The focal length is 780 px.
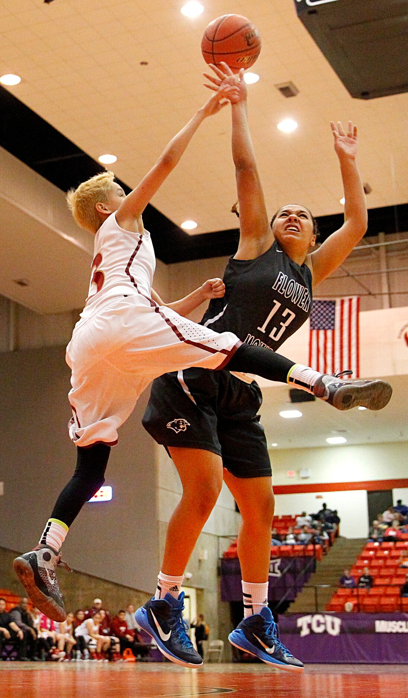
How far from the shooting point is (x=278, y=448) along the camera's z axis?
987 inches

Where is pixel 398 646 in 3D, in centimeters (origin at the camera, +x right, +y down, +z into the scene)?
(323, 496, 1303)

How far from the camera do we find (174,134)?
1281cm

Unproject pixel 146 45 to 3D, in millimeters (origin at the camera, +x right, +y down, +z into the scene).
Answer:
(-781, -4135, 10664)

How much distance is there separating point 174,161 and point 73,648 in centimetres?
1311

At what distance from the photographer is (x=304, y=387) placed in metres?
2.81

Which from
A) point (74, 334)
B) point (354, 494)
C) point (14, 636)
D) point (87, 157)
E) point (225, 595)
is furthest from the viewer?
point (354, 494)

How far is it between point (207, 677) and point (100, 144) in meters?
10.6

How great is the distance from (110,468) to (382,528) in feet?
24.0

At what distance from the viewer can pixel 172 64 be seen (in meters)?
11.1

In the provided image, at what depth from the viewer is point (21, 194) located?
13.5 metres

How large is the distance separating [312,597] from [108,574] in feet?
14.8

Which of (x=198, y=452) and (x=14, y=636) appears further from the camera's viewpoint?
(x=14, y=636)

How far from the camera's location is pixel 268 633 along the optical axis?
3594mm

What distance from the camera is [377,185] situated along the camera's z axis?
15.0 metres

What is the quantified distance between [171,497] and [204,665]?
23.9 feet

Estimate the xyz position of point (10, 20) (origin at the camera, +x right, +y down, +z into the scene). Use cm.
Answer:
(-251, -425, 1013)

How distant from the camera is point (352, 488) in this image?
81.0 ft

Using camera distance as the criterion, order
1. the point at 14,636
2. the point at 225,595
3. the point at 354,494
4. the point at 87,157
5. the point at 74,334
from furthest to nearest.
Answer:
the point at 354,494, the point at 225,595, the point at 87,157, the point at 14,636, the point at 74,334

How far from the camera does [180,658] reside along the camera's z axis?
3.29 metres

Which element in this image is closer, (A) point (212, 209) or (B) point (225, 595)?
(A) point (212, 209)

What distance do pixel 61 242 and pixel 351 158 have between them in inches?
440

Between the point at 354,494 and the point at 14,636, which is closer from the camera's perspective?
the point at 14,636
